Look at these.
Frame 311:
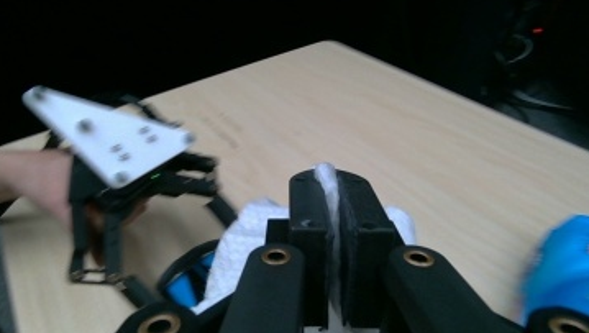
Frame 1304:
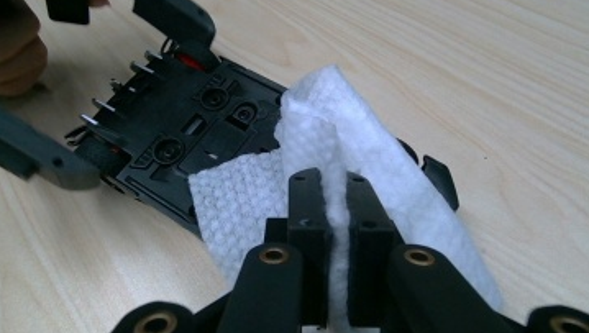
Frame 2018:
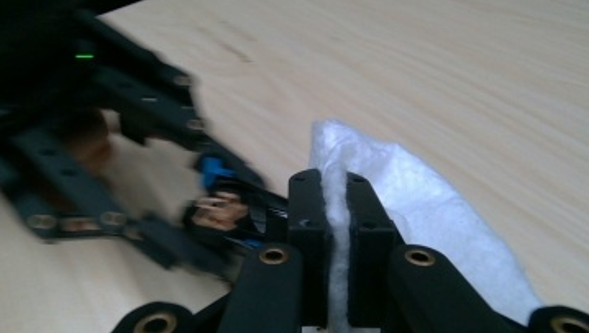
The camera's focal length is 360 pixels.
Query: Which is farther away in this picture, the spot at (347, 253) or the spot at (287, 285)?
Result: The farther one is the spot at (347, 253).
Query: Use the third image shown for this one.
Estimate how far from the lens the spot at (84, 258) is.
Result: 192 mm from the camera.
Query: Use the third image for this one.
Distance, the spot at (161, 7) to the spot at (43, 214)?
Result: Best guess: 349 mm.
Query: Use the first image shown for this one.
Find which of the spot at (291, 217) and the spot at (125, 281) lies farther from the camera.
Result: Looks like the spot at (125, 281).
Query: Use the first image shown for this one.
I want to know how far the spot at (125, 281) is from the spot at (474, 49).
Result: Best guess: 1538 mm.
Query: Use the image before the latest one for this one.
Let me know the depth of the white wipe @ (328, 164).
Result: It's 94 mm away.
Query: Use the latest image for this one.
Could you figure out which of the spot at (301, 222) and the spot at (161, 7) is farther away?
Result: The spot at (161, 7) is deeper.
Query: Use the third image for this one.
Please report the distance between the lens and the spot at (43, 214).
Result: I'd estimate 122 mm.
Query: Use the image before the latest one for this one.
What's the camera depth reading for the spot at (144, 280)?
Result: Approximately 138 mm.
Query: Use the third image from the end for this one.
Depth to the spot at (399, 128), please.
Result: 486 mm or so.
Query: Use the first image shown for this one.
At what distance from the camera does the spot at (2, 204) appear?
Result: Roughly 368 mm.
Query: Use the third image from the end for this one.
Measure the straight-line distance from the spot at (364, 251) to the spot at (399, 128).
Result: Approximately 437 mm.
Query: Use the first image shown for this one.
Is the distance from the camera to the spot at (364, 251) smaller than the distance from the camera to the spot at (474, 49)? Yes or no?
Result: yes
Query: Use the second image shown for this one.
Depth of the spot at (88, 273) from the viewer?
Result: About 142 mm from the camera.
